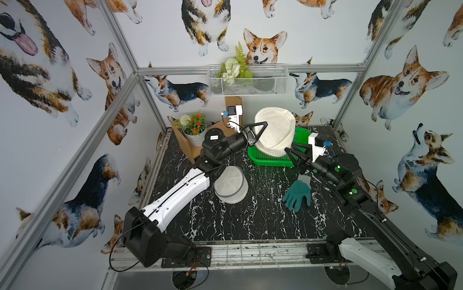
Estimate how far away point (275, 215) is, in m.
0.86
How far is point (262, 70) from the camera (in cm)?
93.2
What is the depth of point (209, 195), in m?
0.93
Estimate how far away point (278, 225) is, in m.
0.83
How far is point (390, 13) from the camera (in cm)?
77.5
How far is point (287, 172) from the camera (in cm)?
101.1
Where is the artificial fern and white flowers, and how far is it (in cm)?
(233, 68), 80.7 cm
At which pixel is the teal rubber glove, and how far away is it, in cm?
(300, 188), 95.0 cm
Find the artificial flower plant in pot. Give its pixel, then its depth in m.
(194, 124), 0.944 m
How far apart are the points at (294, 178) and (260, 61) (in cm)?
64.9
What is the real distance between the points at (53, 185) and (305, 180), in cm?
99.1
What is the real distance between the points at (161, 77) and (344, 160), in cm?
96.6
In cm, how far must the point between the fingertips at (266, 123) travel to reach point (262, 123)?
1.6
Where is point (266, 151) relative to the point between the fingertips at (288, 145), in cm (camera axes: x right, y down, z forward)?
-7.4, 2.8, 5.5
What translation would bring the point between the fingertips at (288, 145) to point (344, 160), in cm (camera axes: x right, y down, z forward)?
12.6, 4.3, -14.4
